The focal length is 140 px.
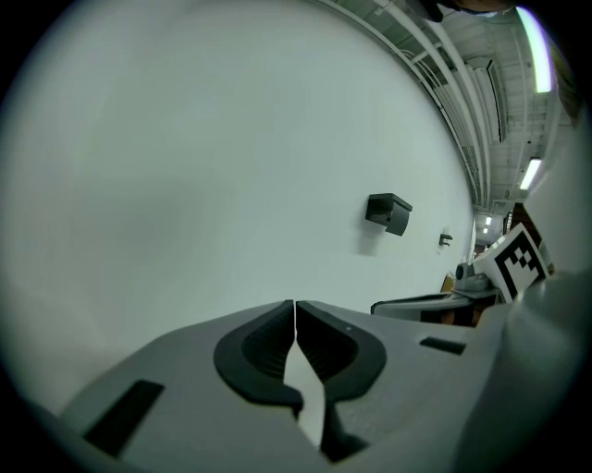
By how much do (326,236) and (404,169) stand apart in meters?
0.58

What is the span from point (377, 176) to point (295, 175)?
1.191ft

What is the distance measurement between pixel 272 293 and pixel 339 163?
1.559 feet

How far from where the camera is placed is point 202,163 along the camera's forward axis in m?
0.29

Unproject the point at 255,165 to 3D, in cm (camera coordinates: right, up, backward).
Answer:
(-10.4, 18.1, -33.8)

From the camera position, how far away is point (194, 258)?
1.039 feet

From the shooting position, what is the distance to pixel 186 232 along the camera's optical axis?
301mm

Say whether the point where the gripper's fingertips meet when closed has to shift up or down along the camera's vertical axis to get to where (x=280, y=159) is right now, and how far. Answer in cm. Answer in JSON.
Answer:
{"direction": "up", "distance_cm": 26.2}

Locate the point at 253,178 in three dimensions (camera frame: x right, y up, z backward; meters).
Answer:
(-0.108, 0.146, -0.342)

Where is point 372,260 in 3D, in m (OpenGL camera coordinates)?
(0.333, -0.112, -0.556)

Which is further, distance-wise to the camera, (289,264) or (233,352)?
(289,264)

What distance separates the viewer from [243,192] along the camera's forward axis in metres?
0.34

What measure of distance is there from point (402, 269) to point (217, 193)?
94.9cm

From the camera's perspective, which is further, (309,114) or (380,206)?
(380,206)

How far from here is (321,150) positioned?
0.40 metres

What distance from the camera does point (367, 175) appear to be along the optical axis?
0.48m

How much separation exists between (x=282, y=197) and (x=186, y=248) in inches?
11.50

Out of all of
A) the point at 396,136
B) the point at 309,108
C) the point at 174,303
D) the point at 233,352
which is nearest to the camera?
the point at 233,352

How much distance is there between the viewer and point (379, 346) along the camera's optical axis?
44 millimetres

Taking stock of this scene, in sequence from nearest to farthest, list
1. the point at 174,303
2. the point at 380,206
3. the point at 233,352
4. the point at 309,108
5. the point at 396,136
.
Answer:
the point at 233,352, the point at 174,303, the point at 309,108, the point at 380,206, the point at 396,136

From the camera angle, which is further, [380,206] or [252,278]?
[380,206]

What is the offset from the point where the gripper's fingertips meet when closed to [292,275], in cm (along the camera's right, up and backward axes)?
(-1.6, -7.7, -31.8)

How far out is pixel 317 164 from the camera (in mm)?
400

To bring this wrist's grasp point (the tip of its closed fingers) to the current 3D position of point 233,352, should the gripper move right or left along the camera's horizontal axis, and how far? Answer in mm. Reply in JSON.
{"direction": "left", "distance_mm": 33}

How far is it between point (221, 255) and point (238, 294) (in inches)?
4.99

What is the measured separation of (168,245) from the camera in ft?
0.94

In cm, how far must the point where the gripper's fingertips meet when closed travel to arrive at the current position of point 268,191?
31.3
